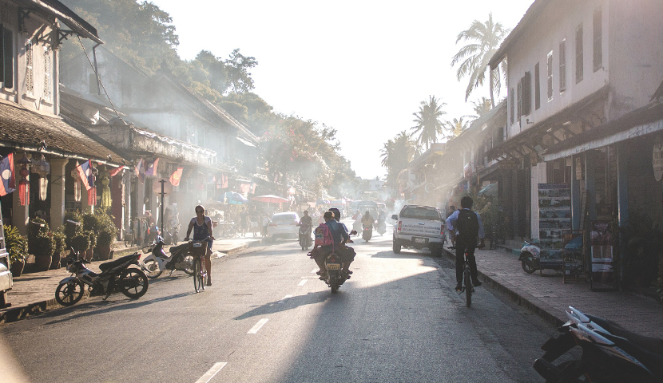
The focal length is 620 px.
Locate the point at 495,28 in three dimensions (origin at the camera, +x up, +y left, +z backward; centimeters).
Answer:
(1258, -1264, -4769)

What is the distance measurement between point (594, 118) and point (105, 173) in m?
15.6

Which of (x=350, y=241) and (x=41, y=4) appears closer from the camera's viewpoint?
(x=350, y=241)

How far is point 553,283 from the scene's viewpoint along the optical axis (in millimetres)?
13602

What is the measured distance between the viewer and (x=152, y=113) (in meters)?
40.1

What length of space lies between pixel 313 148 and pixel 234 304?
197 ft

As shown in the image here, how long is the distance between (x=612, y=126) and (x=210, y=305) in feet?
25.0

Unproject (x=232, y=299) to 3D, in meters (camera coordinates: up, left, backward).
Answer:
(-2.11, 1.94, -12.09)

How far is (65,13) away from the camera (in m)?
19.6

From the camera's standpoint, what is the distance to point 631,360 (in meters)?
4.10

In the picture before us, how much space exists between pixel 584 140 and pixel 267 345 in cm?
715

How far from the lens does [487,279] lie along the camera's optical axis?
50.3 ft

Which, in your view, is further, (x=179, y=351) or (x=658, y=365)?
(x=179, y=351)

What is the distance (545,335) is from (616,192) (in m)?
7.70

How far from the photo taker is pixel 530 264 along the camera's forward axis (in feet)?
50.8

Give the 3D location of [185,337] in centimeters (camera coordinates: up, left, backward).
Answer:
(-195, 195, -829)

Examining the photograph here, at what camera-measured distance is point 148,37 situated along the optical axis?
6825 centimetres

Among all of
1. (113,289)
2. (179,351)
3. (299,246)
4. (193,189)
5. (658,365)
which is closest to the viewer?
(658,365)

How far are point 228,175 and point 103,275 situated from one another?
29.7 m

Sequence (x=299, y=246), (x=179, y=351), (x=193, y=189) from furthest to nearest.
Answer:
(x=193, y=189) → (x=299, y=246) → (x=179, y=351)

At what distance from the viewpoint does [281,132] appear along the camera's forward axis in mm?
62875

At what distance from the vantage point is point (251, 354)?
7.16m

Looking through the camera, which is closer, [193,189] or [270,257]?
[270,257]
